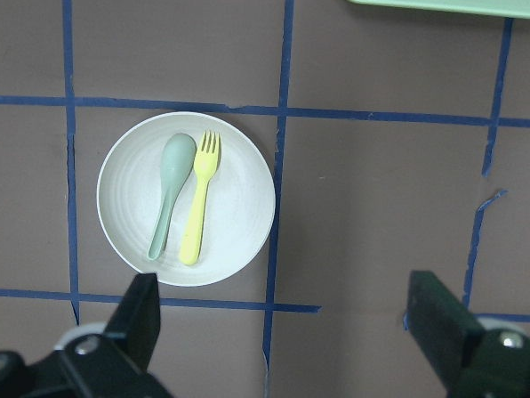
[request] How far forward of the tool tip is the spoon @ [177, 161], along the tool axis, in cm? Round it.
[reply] 31 cm
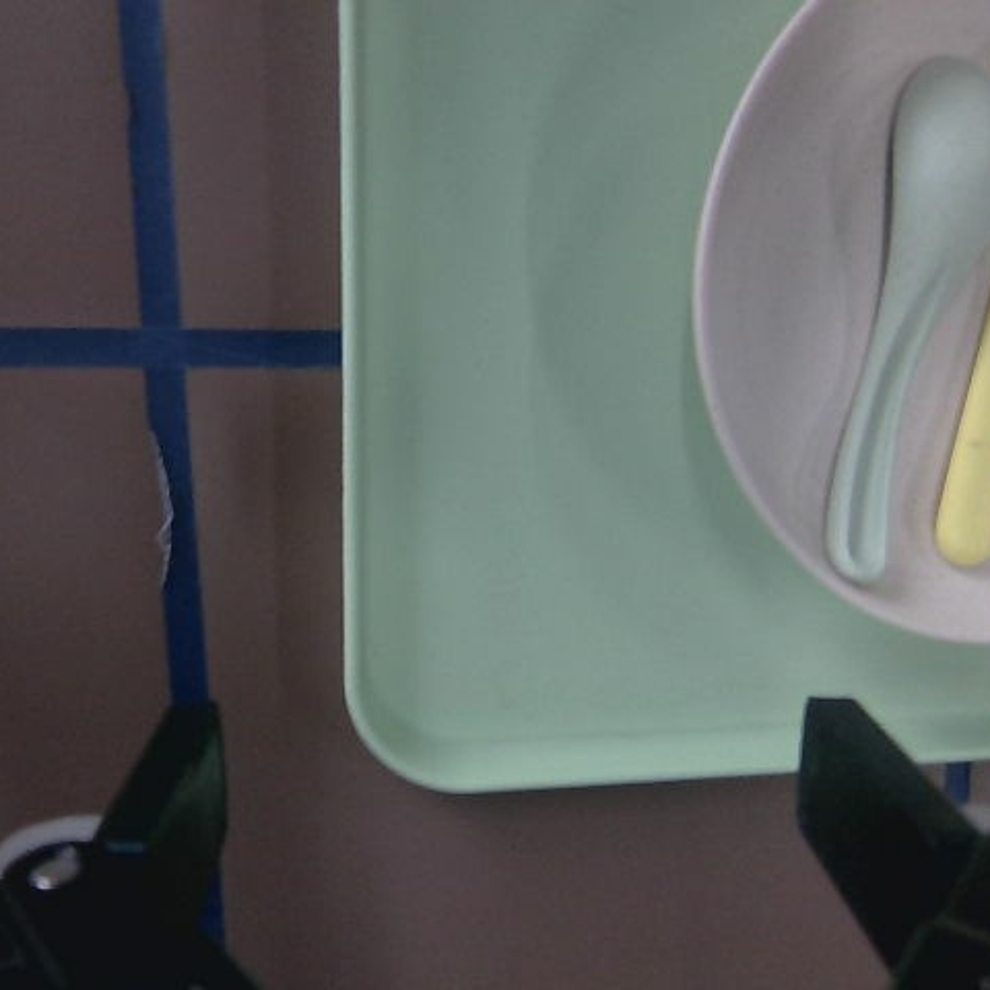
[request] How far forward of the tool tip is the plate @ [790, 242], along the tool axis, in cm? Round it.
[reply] 11 cm
